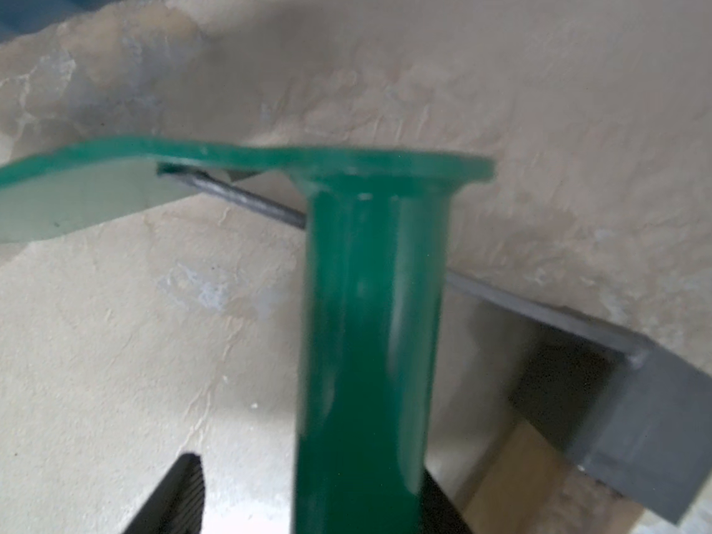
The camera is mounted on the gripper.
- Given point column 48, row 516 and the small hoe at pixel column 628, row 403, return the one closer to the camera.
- The small hoe at pixel column 628, row 403.
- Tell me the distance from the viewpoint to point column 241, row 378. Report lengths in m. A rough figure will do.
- 0.13 metres.
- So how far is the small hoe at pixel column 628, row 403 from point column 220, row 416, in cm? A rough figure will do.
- 11 centimetres.
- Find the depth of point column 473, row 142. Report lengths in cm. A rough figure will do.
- 13 centimetres.
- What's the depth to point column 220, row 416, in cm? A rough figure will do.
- 14 centimetres.
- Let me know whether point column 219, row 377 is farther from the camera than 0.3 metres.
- No.
